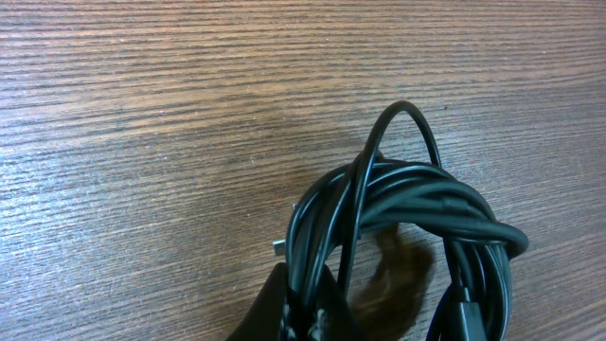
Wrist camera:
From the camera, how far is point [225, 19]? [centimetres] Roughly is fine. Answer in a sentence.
The depth is 12 cm.

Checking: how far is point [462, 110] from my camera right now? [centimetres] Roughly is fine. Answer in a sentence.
Its depth is about 15 cm.

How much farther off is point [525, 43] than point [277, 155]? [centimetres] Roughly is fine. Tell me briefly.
Looks like 4 cm.

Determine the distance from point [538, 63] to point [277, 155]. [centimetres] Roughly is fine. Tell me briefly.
~16 cm

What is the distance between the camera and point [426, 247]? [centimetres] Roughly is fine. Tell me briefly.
About 14 cm from the camera.

